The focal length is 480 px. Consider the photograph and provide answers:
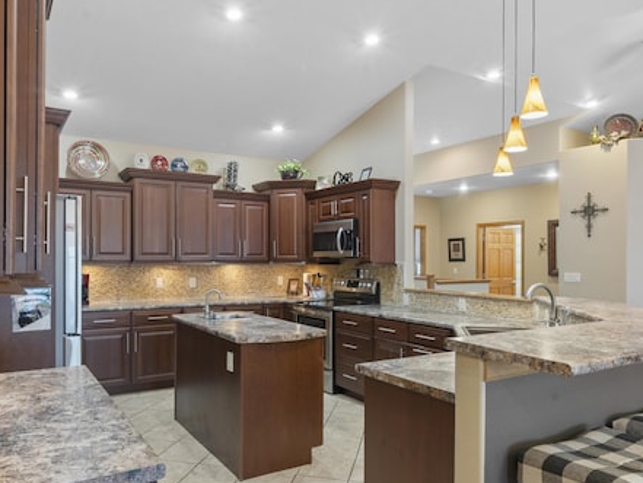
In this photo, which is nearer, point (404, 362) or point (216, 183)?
point (404, 362)

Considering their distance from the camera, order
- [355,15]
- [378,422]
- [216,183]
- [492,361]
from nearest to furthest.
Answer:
[492,361] → [378,422] → [355,15] → [216,183]

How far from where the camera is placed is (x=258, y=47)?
4283 mm

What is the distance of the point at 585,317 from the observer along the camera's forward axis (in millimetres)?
2443

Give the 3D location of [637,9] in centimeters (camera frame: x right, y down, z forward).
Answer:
(254, -186, 405)

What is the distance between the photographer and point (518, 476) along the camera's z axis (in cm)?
156

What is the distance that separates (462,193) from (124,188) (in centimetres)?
674

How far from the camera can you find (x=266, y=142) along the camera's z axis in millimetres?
6035

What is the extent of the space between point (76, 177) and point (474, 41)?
166 inches

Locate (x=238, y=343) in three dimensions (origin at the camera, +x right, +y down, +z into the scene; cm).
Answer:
(-52, 64, 293)

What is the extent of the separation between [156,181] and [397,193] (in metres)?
2.65

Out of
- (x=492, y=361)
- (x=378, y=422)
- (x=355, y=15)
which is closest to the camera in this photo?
(x=492, y=361)

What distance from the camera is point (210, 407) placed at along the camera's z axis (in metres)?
3.30

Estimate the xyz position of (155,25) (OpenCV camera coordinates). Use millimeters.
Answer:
(-1343, -1731, 3819)

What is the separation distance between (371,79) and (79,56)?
2.79m

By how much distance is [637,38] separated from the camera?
4477 mm

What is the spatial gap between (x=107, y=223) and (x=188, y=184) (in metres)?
0.99

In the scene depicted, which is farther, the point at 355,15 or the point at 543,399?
the point at 355,15

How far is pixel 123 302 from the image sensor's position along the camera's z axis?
5.09m

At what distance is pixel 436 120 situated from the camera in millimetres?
6429

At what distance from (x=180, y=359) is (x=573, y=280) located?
494 cm

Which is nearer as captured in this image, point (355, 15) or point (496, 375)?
point (496, 375)

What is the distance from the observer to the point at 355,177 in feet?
19.2
